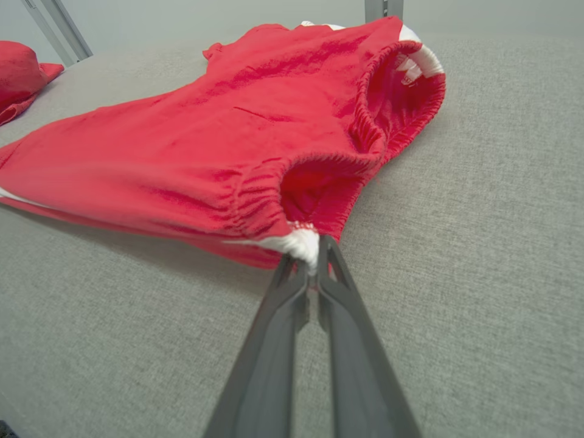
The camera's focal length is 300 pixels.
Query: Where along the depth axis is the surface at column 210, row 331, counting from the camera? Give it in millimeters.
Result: Close to 146 millimeters.
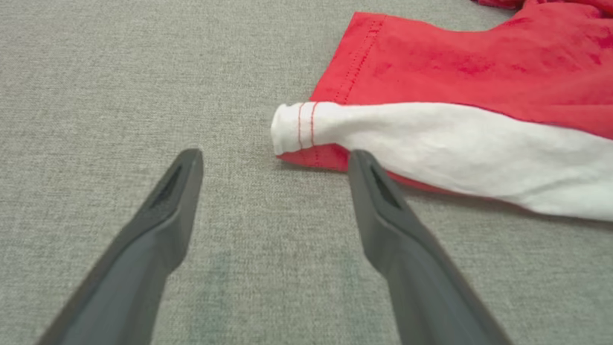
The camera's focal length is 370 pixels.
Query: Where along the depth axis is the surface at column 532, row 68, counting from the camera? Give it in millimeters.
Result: Close to 215 millimeters.
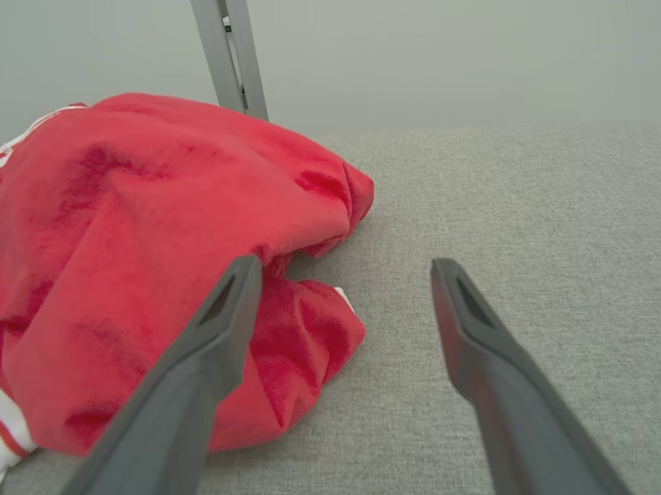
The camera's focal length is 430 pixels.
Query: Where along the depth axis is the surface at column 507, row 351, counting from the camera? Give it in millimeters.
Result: Close to 79 millimeters.
